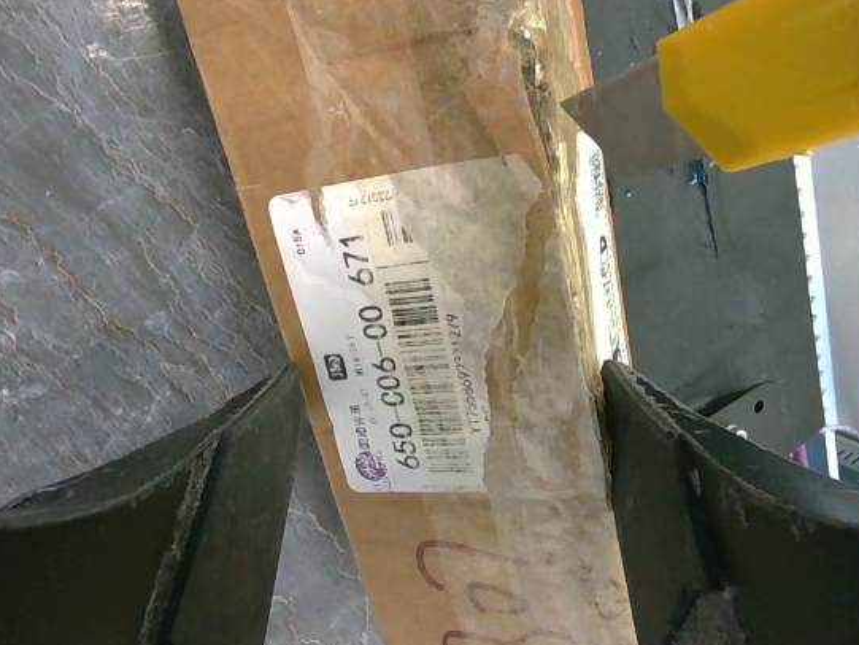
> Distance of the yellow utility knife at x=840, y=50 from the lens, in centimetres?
8.4 centimetres
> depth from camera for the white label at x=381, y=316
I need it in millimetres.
135 millimetres
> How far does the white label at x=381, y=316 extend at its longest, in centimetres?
7.3 centimetres
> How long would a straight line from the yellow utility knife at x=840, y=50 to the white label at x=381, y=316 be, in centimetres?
9.4 centimetres
